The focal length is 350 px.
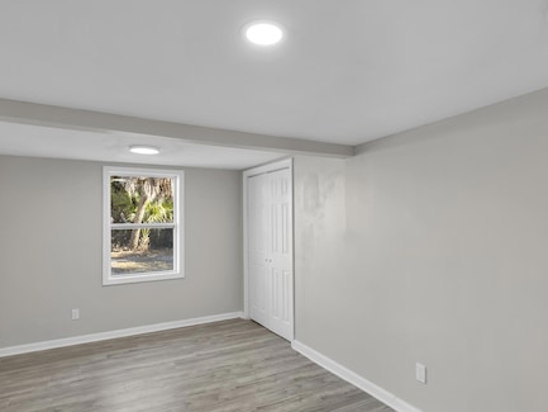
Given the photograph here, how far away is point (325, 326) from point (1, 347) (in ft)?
11.7

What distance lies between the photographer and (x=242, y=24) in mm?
1282

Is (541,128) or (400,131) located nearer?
(541,128)

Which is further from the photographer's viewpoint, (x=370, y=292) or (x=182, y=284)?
(x=182, y=284)

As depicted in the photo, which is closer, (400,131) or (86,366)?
(400,131)

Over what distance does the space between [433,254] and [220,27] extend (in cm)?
208

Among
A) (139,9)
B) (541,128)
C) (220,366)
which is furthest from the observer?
(220,366)

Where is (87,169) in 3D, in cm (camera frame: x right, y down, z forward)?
(-231, -45, 441)

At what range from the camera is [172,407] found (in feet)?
9.20

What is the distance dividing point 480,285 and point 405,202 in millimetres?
803

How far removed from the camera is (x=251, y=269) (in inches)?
205

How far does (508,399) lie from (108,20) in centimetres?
278

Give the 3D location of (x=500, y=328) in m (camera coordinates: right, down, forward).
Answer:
(1.37, 0.74, 2.13)

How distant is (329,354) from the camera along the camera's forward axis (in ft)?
11.7

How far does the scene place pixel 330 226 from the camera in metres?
3.56

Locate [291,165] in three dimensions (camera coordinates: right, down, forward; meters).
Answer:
(0.21, -0.48, 4.21)

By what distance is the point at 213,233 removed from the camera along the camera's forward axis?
204 inches

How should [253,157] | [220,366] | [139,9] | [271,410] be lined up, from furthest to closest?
[253,157] → [220,366] → [271,410] → [139,9]

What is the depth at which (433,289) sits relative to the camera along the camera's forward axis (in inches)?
99.6

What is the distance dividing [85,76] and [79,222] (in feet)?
10.3

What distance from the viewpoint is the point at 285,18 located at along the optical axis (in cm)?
124

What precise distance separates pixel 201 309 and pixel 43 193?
8.21 feet

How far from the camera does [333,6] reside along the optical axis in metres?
1.18
